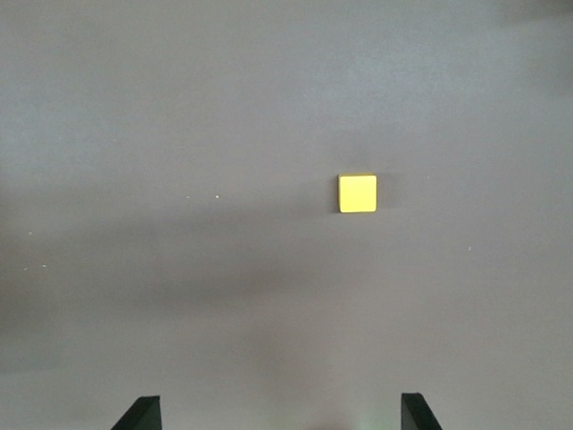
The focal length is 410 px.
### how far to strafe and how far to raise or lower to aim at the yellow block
right: 3.1 in, up: 4.0 in

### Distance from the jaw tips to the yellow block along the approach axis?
16.1 in

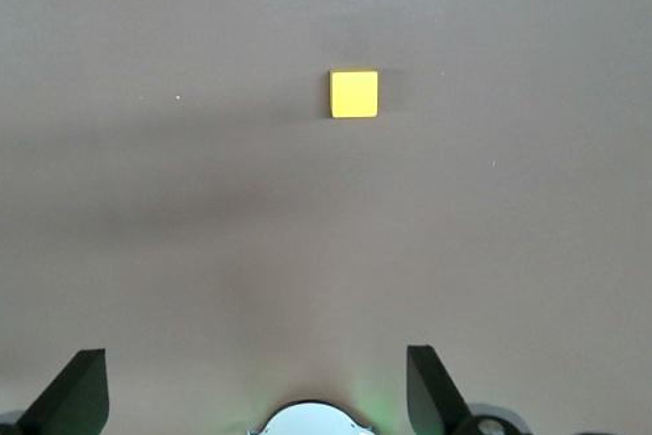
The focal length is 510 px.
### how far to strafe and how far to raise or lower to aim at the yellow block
right: 3.3 in, up: 4.3 in

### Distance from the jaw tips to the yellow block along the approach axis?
16.1 in

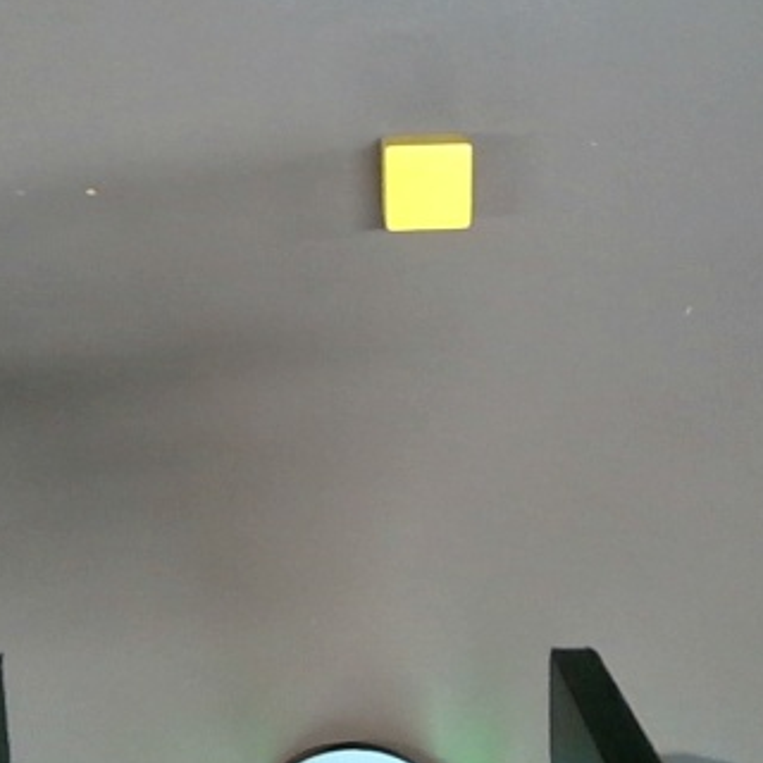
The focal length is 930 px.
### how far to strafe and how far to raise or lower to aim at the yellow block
right: 2.5 in, up: 4.4 in

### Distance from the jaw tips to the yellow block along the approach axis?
15.0 in

